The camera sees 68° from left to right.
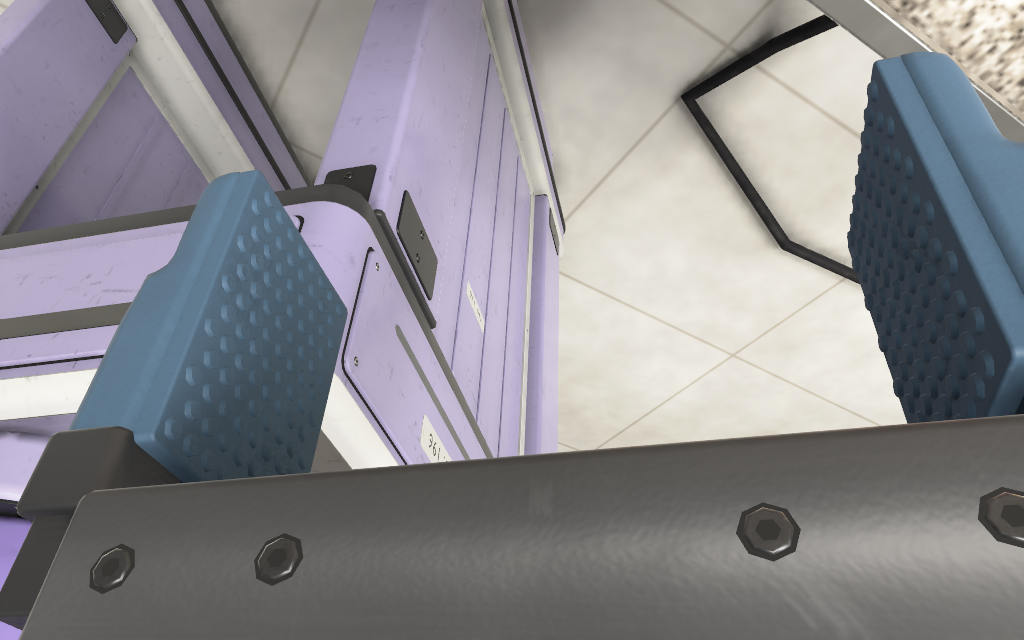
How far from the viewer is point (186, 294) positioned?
0.108 meters

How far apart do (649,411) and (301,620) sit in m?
2.061

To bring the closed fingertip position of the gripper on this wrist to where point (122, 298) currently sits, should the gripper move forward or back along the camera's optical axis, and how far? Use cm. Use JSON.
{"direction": "forward", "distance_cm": 29.3}

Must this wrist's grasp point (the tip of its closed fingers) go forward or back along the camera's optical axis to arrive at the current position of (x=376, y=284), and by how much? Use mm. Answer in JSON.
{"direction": "forward", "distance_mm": 321}

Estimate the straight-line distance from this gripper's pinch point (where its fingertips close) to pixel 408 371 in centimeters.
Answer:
37.0

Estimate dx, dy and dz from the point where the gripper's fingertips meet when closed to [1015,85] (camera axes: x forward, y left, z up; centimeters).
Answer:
(23.0, -23.1, 9.3)

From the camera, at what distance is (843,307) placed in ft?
5.619

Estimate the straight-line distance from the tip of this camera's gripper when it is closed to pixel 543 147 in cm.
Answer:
115.1

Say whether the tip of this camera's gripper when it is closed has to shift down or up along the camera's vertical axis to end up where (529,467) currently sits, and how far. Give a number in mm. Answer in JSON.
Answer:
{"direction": "down", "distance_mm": 33}

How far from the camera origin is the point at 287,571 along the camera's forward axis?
0.068m

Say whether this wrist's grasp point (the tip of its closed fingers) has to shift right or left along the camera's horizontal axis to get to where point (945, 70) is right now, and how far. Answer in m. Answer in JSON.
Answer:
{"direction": "right", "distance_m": 0.049}

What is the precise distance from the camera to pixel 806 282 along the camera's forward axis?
165.6 cm

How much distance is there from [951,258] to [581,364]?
184.9 cm

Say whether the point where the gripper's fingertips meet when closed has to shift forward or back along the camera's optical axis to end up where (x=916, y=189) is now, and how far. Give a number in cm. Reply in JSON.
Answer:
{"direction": "back", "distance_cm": 3.5}

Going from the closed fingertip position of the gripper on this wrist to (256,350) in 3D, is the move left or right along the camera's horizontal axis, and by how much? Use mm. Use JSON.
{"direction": "left", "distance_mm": 48}

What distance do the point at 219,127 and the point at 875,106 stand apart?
3.964 feet

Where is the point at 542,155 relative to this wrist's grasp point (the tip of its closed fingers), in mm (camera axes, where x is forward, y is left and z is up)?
(1098, -41, 249)

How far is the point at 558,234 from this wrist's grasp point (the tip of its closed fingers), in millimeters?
1194

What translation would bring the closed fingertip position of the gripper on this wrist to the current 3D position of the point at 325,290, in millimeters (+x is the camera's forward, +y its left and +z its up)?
(14, 44, -14)

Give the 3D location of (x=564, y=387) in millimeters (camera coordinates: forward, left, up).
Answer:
(2006, -140, -180)
